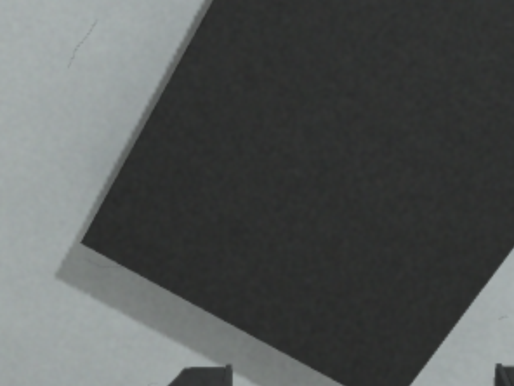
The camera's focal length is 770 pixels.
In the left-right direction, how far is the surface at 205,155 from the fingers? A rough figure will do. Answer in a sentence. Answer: My estimate is 4 cm to the left.
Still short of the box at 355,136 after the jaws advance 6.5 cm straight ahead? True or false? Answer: True.
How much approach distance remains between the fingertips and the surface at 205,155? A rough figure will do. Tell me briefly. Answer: Estimated 14 cm.
